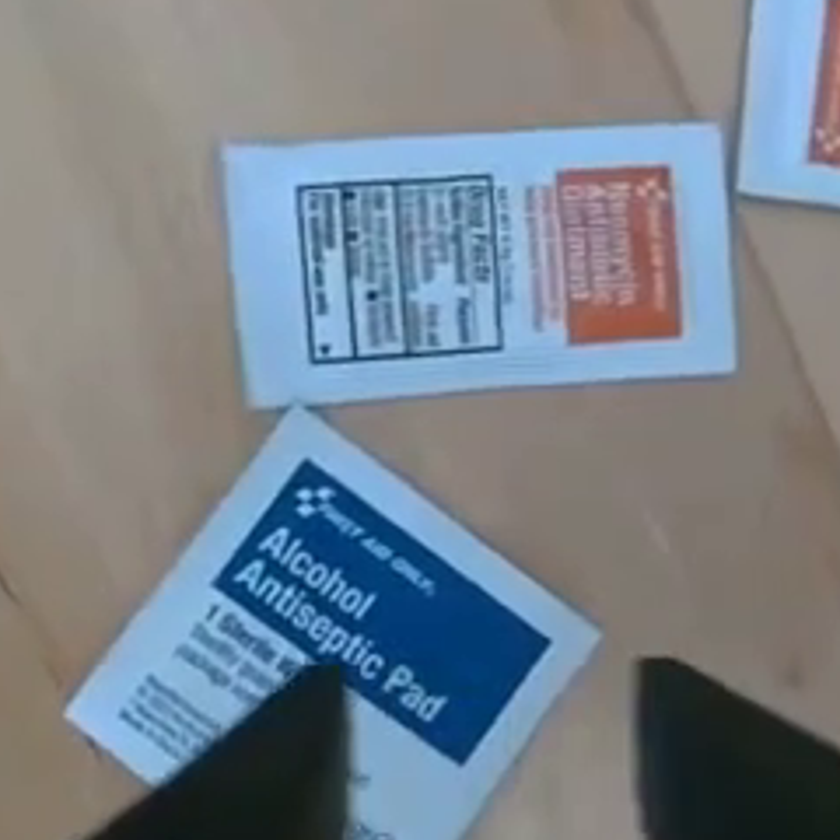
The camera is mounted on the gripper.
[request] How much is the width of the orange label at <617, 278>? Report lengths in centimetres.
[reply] 1.6 centimeters.
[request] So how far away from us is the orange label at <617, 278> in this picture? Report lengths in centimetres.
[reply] 14.5 centimeters.
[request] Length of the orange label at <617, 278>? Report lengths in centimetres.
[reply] 2.2 centimeters.
